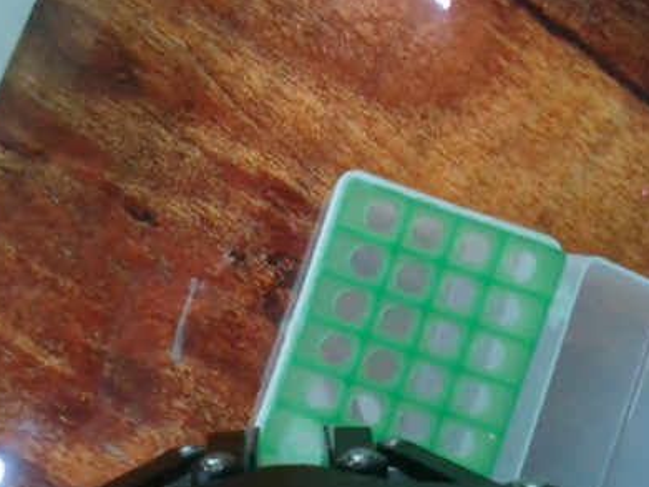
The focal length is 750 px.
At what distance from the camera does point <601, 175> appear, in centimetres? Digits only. 41.0
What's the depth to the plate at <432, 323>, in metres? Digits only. 0.272
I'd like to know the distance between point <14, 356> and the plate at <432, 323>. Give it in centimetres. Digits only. 23.9
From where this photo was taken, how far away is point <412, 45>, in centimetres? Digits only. 39.9
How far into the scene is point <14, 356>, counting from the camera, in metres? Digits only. 0.394
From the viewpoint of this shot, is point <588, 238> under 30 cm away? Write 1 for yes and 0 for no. 0
